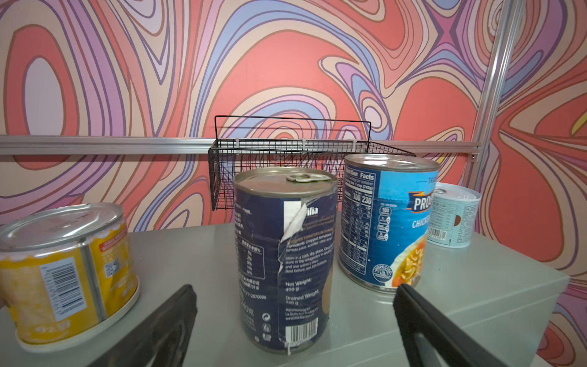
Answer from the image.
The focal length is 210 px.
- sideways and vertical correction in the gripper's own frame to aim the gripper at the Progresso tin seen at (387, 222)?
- 8.2 cm right / 2.3 cm down
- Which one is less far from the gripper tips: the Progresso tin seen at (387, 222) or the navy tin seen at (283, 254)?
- The navy tin
